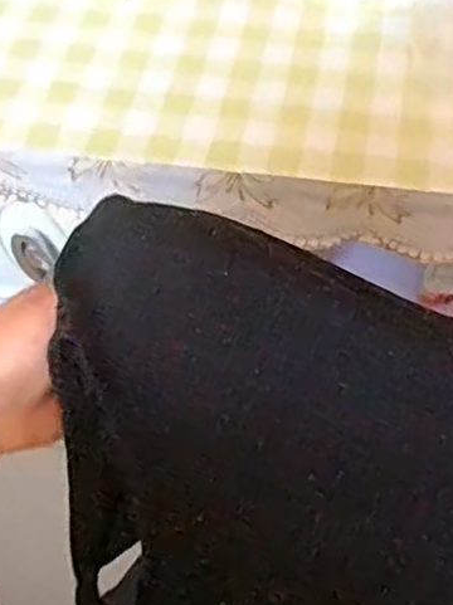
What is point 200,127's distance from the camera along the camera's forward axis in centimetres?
75.4

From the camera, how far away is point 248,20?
2.715ft

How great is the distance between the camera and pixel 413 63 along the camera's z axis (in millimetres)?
770

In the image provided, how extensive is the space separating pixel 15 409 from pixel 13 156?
0.434 m

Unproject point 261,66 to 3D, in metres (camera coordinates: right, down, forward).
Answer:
(0.035, -0.240, 0.788)

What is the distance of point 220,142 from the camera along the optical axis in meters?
0.741

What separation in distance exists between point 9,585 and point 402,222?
64.0 centimetres

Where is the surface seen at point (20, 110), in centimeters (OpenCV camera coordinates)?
(-19.8, -18.7, 77.7)

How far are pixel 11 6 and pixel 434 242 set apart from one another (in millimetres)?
524

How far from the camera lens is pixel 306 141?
28.92 inches

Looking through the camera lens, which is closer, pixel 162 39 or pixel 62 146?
pixel 62 146

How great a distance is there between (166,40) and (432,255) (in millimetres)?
353

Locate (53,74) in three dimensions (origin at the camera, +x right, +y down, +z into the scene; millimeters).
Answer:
(-176, -232, 810)

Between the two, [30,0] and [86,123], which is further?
[30,0]

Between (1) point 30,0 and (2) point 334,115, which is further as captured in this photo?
(1) point 30,0

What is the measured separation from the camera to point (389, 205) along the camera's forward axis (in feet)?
2.353

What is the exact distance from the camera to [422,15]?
2.602 ft

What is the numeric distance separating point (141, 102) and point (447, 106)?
298 mm

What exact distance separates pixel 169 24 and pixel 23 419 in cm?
57.0

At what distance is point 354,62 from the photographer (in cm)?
78.3

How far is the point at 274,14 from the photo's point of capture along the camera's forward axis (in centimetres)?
83.1
